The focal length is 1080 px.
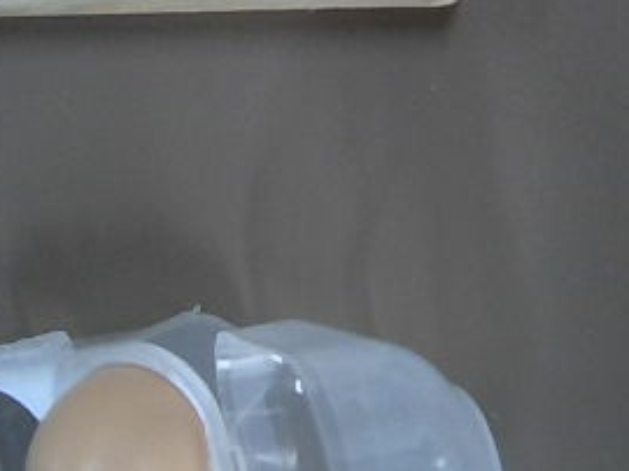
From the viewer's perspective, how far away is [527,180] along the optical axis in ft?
0.82

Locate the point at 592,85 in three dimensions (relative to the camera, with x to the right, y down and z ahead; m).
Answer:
(0.062, -0.033, 0.238)

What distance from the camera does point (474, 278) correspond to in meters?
0.26

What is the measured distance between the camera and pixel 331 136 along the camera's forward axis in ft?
0.88

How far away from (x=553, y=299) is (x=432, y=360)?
0.113 ft

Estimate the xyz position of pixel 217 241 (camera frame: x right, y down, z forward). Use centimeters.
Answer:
(-2.6, 0.1, 28.7)

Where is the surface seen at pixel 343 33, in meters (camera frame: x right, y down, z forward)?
(0.007, -0.049, 0.259)

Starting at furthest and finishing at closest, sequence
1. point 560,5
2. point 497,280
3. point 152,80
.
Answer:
1. point 152,80
2. point 497,280
3. point 560,5

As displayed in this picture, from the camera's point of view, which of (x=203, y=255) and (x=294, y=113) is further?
(x=203, y=255)

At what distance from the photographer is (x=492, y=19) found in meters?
0.24

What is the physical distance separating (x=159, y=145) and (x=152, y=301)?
0.144 feet

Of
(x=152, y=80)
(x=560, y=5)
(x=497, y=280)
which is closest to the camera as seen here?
(x=560, y=5)

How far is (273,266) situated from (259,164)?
0.03 metres

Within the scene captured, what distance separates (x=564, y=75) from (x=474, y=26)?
2.4 cm

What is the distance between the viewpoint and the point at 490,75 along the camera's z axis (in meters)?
0.25

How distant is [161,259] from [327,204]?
0.05 meters

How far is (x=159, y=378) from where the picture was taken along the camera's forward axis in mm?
254

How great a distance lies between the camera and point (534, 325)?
257mm

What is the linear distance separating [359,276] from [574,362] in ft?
0.18

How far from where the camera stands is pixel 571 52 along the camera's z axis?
238mm

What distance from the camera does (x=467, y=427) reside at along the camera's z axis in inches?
10.06

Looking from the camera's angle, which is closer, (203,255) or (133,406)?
(133,406)
